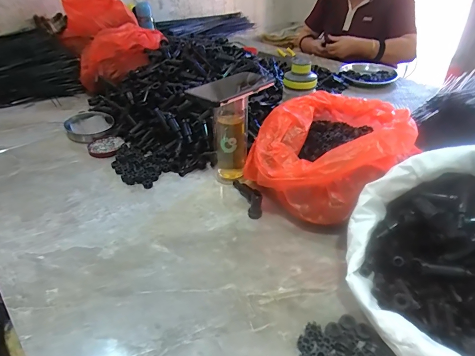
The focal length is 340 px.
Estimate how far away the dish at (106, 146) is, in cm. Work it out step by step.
Endpoints: (87, 150), (124, 142)
True size: about 8.7 cm
Size in pixels = sqrt((124 - 87)^2 + (150 - 142)^2) = 38 px
Depth = focal length * true size / size in pixels = 340 * 8.7 / 38 = 77.8 cm
